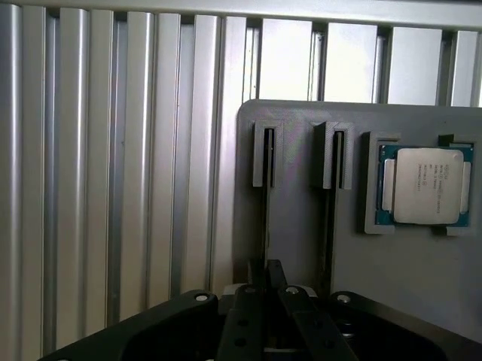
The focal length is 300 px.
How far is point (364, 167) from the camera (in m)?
0.168
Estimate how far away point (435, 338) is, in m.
0.078
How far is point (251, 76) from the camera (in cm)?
18.1
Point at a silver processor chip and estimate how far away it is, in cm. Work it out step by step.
Pixel: (429, 173)
Opposite edges: (426, 223), (430, 148)
Size in the image = sqrt((430 - 426)^2 + (223 - 148)^2) = 75 px
Physical size: about 4.2 cm
Depth = focal length * physical size / size in the image = 300 * 4.2 / 75 = 16.8 cm
